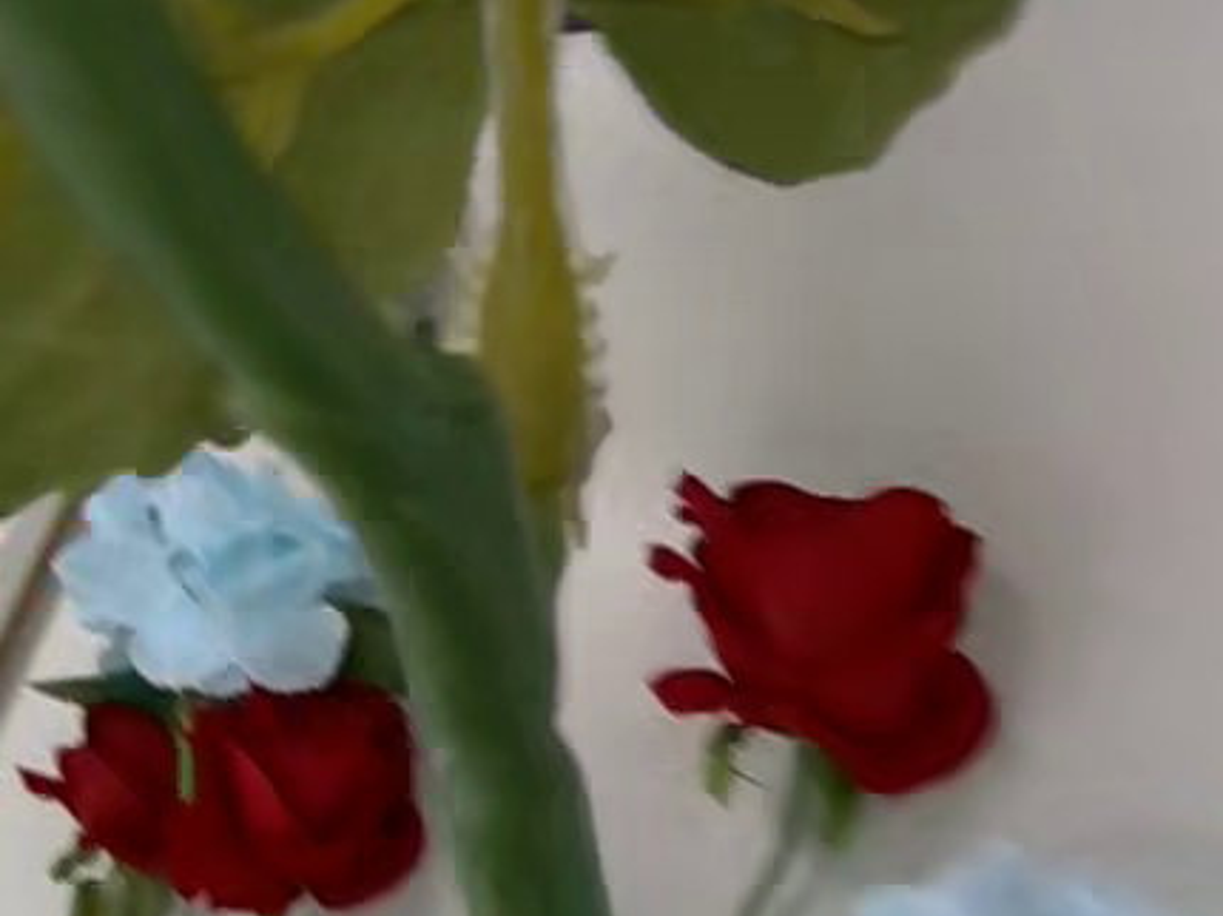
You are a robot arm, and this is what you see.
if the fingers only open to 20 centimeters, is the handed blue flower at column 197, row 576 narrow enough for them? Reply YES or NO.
YES
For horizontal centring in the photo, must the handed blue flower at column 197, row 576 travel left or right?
Right
